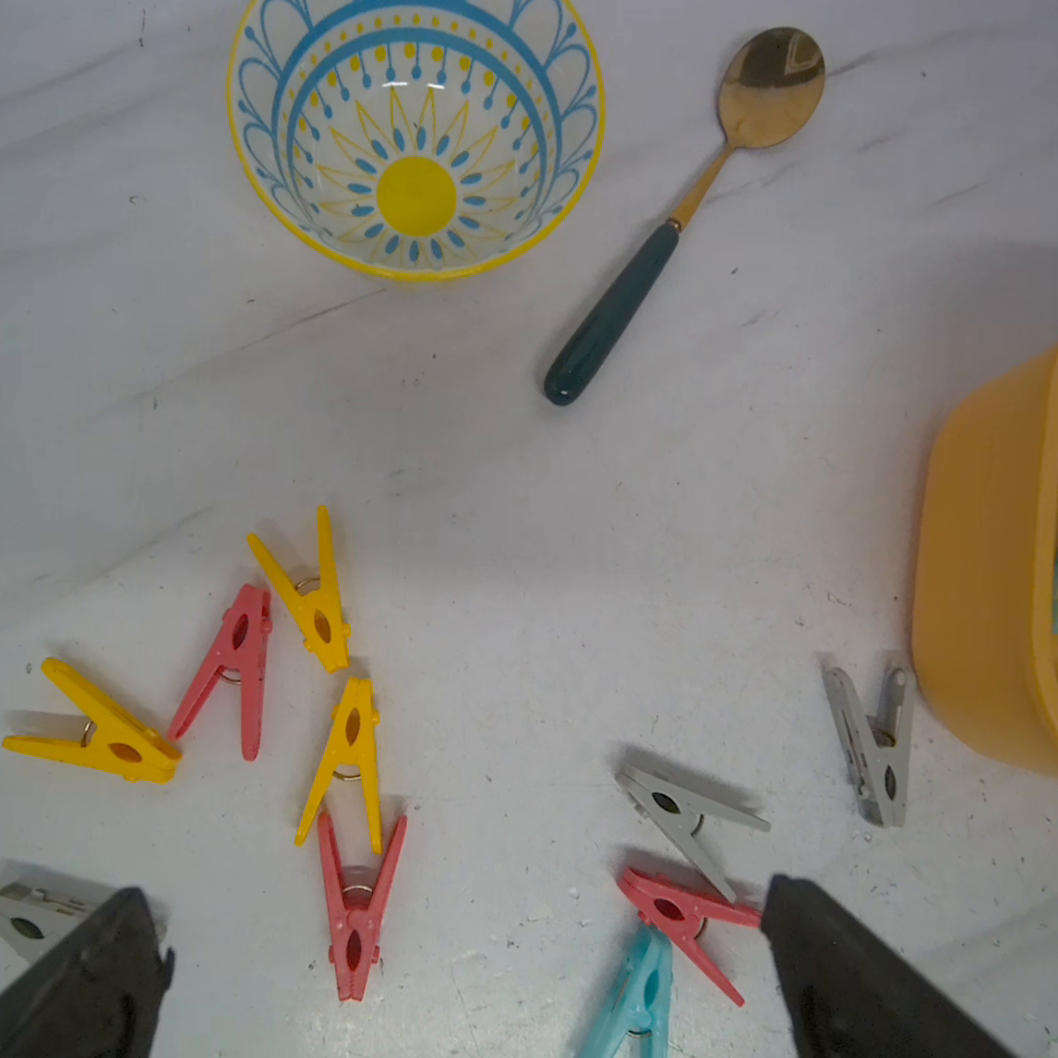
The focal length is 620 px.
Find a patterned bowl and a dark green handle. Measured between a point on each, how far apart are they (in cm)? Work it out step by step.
Patterned bowl: pixel (414, 117), depth ~ 24.1 cm
Dark green handle: pixel (586, 348), depth ~ 23.7 cm
Offset across the image ~ 10.8 cm
Depth offset = 24.1 - 23.7 = 0.4 cm
Total distance = sqrt(offset across the image**2 + depth offset**2) = sqrt(10.8**2 + 0.4**2) = 10.8 cm
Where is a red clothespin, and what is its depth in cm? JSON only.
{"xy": [242, 643], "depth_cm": 21.3}
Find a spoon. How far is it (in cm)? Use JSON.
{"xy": [771, 90], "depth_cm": 25.4}
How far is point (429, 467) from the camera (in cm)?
23.7
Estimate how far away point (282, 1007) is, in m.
0.212
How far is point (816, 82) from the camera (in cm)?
25.4
